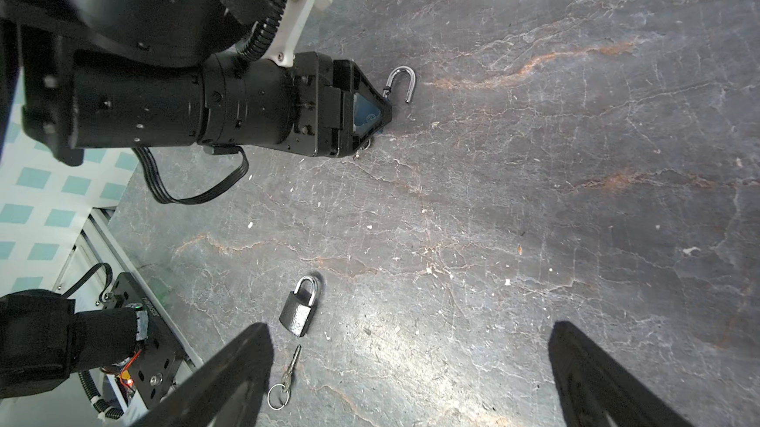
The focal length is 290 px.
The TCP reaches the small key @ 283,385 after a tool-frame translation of 121 mm left, 208 mm down and 108 mm forward.
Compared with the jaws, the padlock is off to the left.
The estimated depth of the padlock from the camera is 285 mm.
